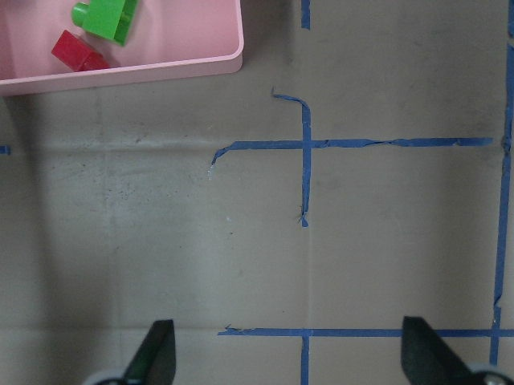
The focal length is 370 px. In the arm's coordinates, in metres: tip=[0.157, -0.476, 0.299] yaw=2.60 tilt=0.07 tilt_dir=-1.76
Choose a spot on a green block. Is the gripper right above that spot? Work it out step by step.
Green block: pixel (106, 19)
Spot straight below the gripper: (275, 228)
Gap right in the picture ≈ -0.181 m
Gap up in the picture ≈ 0.243 m
Picture right, in the arm's axes = (cos(yaw), sin(yaw)) = (cos(2.60), sin(2.60)) = (-0.857, 0.516)
Picture up, in the arm's axes = (-sin(yaw), cos(yaw)) = (-0.516, -0.857)
Move = gap right × picture right + gap up × picture up = -0.181 × (-0.857, 0.516) + 0.243 × (-0.516, -0.857) = (0.030, -0.302) m
New position = tip + move = (0.157, -0.476) + (0.030, -0.302) = (0.187, -0.778) m
Length of the move = √(0.030² + (-0.302)²) = 0.303 m
Lined up (within 0.02 m)? 0.303 ≥ 0.02, so no
